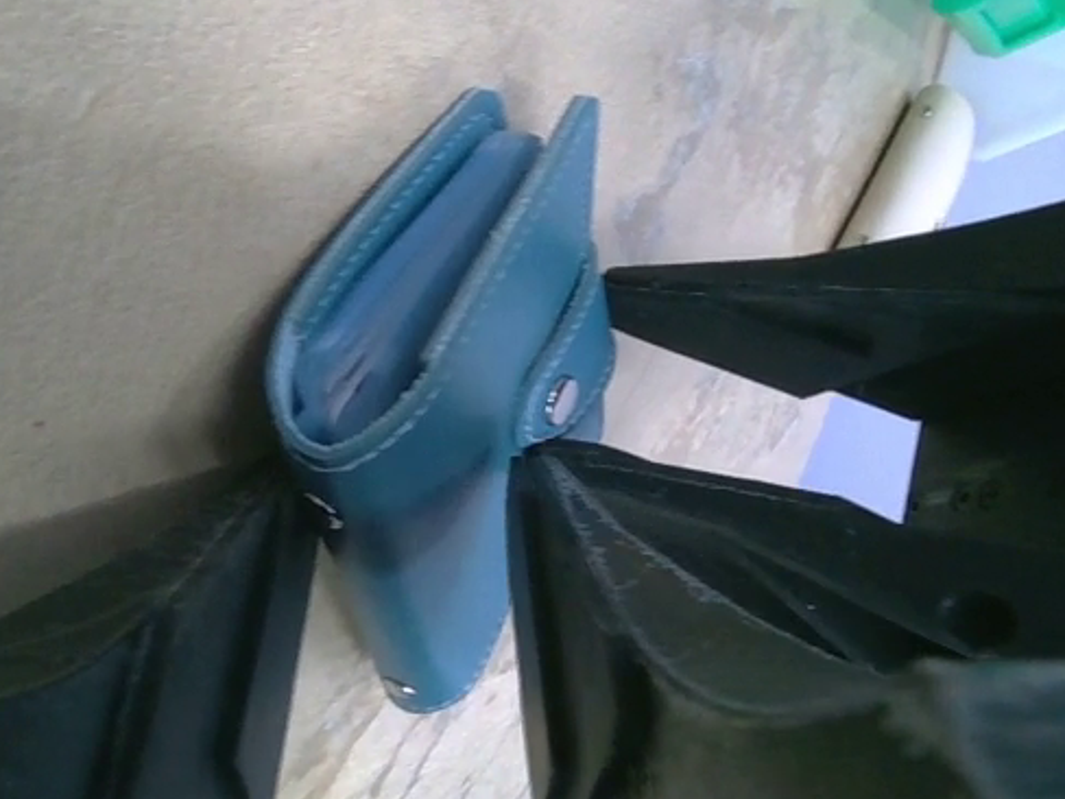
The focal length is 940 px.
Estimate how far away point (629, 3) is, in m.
0.189
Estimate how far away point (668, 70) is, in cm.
21.5
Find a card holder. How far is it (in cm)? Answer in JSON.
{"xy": [444, 341], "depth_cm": 13.4}
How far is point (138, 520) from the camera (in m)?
0.130
